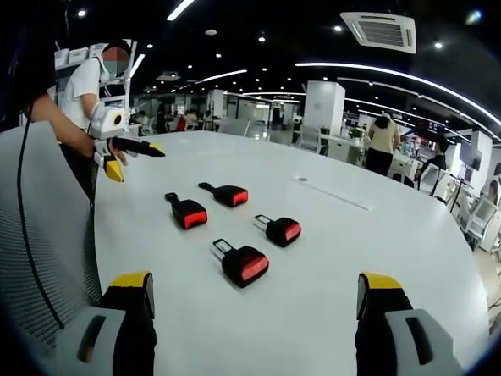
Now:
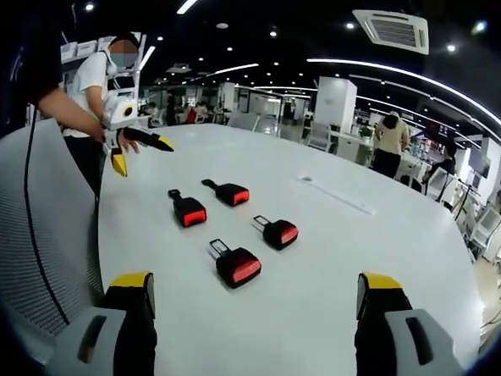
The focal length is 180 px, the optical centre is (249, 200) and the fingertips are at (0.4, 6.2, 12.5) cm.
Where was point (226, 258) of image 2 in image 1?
[231, 257]
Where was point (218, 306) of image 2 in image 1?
[224, 305]
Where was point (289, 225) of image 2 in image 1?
[291, 222]
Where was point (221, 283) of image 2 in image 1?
[228, 282]
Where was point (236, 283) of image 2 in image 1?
[245, 282]
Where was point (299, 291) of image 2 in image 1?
[307, 286]
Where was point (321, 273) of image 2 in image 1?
[326, 268]
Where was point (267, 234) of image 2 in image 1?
[270, 232]
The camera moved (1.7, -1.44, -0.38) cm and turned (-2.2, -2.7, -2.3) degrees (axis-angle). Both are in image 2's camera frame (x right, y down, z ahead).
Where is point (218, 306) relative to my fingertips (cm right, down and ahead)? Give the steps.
Same point in image 1: (224, 305)
Lens distortion: large, but it mostly cancels out here
Corrected for the turn = (224, 305) rotated by (2.2, 2.7, 2.3) degrees = (229, 294)
Disparity in y = 294 - 306 = -12 px
Pixels from centre = 294 - 200 = 94 px
Depth = (focal length · move down - pixels from centre · move ahead) / disparity = (180 · (-1.44) - 94 · (-0.38)) / (-12) = (-259.2 - (-35.72)) / (-12) = -223.48 / (-12) = 18.6 cm
Right of the camera ≈ -3.6 cm
Down from the camera ≈ 12.6 cm
From the fingertips = (right, down, depth) - fingertips = (-3.6, 12.6, 18.6) - (0.4, 6.2, 12.5) = (-4.0, 6.4, 6.1) cm
Between the fingers? no
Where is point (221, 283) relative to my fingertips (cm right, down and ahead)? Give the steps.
Same point in image 1: (228, 282)
Lens distortion: small
Corrected for the turn = (228, 282) rotated by (2.2, 2.7, 2.3) degrees = (234, 273)
Disparity in x = 234 - 221 = 13 px
Pixels from centre = 234 - 249 = -15 px
Depth = (focal length · move right - pixels from centre · move ahead) / disparity = (180 · 1.7 - (-15) · (-0.38)) / 13 = (306 - 5.7) / 13 = 300.3 / 13 = 23.1 cm
Right of the camera ≈ -3.9 cm
Down from the camera ≈ 11.5 cm
From the fingertips = (right, down, depth) - fingertips = (-3.9, 11.5, 23.1) - (0.4, 6.2, 12.5) = (-4.3, 5.3, 10.6) cm
Between the fingers? no
